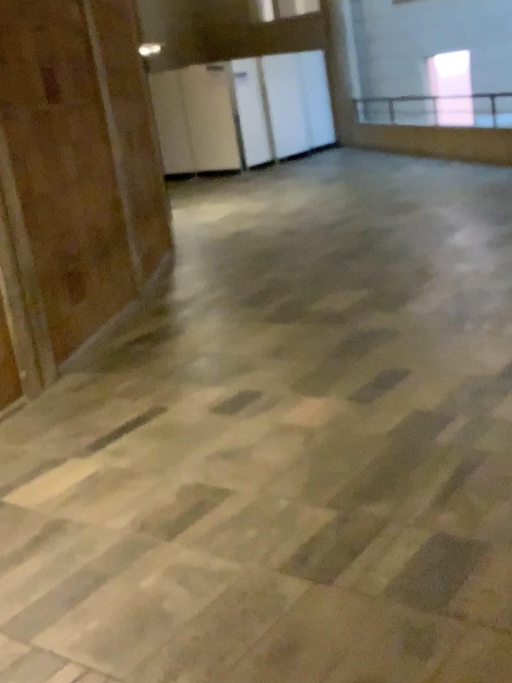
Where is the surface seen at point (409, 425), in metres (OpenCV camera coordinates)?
(0.66, 0.36, 3.77)

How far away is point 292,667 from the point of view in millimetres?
2402

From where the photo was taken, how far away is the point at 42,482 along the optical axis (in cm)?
379

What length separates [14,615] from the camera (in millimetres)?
2857

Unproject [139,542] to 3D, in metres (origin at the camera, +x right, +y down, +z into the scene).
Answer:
(-0.41, 0.71, 3.17)

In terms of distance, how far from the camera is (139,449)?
398 cm

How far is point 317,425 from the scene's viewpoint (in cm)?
393

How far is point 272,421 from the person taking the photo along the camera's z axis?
4.06 m

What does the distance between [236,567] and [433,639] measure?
75 centimetres

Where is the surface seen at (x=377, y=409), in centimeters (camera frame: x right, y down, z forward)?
(56, 31, 400)

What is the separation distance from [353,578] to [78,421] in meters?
2.10

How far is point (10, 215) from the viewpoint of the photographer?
470cm

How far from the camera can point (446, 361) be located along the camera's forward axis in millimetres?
4453

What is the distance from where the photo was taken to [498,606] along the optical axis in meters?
2.49
